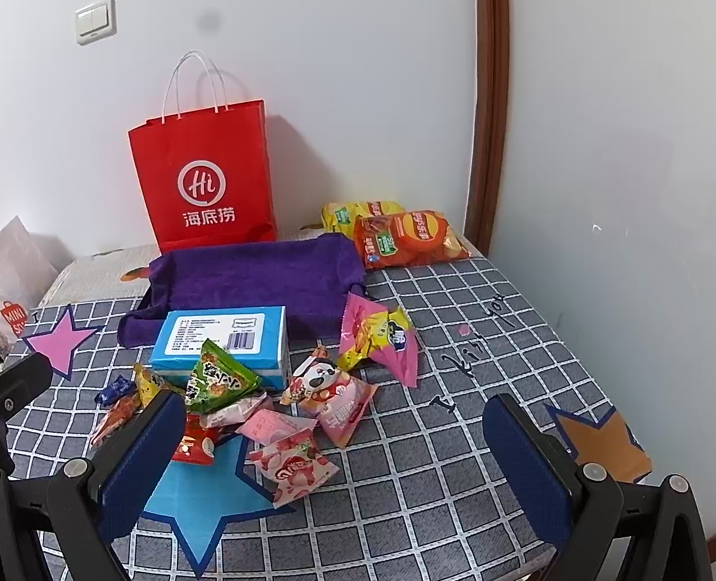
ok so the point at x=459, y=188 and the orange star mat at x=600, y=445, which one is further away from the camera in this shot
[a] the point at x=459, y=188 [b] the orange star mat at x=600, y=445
a
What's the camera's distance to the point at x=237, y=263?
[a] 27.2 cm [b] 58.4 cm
b
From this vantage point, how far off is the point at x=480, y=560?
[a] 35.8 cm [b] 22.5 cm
b
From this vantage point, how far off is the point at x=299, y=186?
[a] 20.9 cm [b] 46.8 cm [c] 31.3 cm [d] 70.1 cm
d
